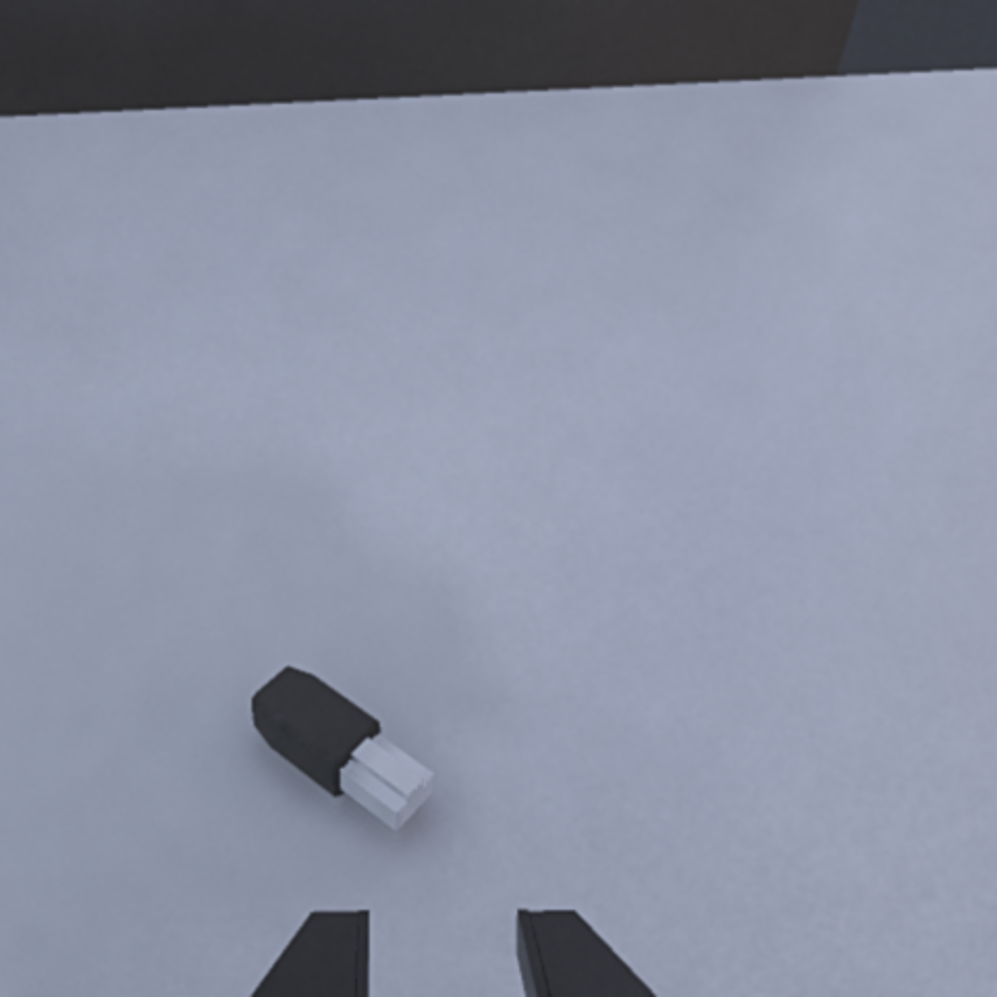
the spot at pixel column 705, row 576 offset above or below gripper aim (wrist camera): up: 0.6 cm
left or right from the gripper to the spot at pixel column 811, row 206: right
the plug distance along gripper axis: 8.4 cm
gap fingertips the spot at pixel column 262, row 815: 9.5 cm
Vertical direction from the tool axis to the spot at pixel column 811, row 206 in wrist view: up
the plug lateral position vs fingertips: left: 1.6 cm
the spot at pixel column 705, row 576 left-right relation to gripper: right
